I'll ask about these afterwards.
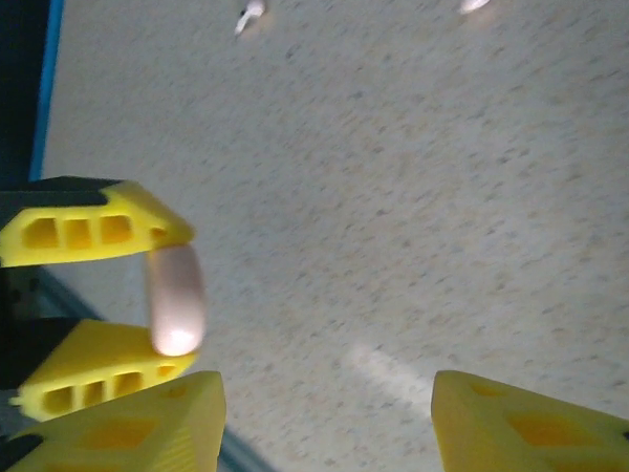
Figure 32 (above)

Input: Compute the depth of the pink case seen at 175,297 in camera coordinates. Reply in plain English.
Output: 15.3 cm, roughly.
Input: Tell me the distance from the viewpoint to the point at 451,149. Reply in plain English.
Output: It's 21.3 cm away.
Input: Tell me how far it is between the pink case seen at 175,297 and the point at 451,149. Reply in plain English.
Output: Around 15.3 cm.
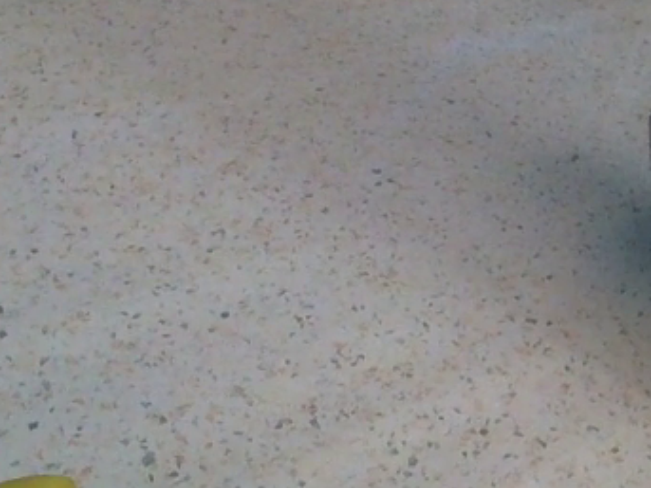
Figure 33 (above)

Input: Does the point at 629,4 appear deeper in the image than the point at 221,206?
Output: yep
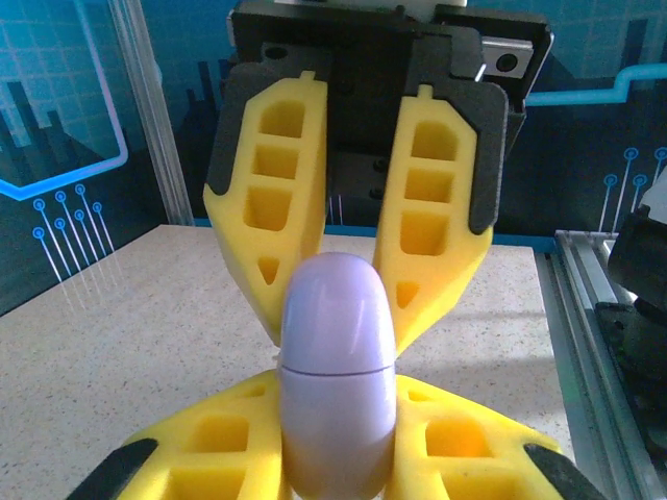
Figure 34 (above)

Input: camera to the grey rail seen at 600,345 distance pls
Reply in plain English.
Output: Maybe 40.7 cm.
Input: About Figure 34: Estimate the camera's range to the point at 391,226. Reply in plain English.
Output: The point at 391,226 sits about 9.1 cm away.
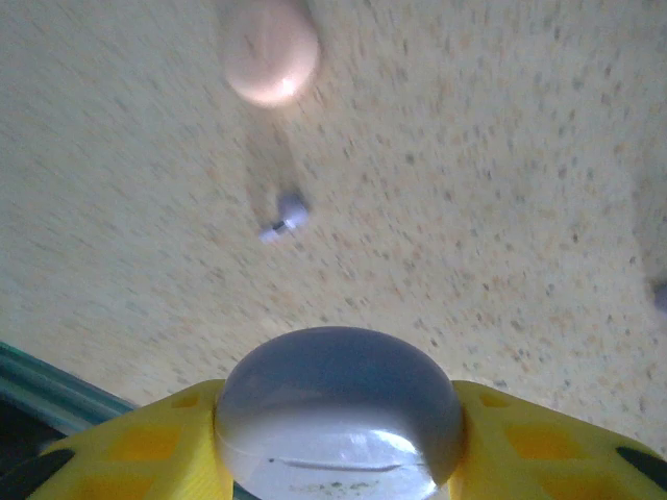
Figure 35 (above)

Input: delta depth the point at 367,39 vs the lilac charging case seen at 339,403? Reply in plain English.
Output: That's about 11.6 cm.
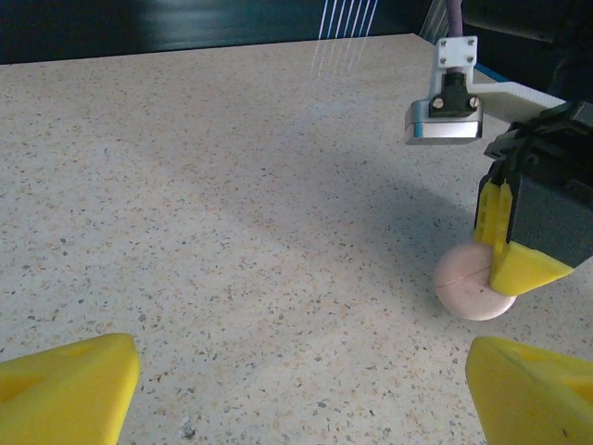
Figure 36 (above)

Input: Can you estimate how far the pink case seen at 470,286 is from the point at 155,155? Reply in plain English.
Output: It's about 27.4 cm.
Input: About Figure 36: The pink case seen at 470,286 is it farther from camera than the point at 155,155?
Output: nope
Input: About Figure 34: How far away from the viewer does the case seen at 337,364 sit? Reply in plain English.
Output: It's 6.1 cm away.
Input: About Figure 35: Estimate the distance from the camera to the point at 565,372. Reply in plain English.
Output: Looks like 17.4 cm.
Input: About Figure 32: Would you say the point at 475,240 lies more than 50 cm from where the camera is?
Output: nope
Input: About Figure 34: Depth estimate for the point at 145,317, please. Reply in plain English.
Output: About 53.3 cm.
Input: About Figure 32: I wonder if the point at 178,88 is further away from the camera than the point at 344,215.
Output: yep
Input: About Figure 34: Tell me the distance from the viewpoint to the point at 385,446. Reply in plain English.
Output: It's about 6.3 cm away.
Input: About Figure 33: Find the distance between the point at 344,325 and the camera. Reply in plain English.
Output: Estimated at 28.7 cm.
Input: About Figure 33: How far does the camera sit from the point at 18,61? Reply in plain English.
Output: The depth is 39.0 cm.
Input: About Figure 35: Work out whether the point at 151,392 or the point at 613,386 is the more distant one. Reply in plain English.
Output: I think the point at 151,392.
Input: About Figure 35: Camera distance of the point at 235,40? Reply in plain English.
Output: Estimated at 18.5 cm.
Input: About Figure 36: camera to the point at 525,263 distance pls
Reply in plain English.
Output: Maybe 19.5 cm.
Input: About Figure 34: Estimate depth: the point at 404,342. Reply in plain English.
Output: Somewhere near 8.9 cm.
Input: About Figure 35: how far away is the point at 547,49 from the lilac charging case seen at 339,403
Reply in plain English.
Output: ~16.3 cm
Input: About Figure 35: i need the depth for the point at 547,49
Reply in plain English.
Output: Looks like 16.0 cm.
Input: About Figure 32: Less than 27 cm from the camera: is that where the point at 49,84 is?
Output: nope
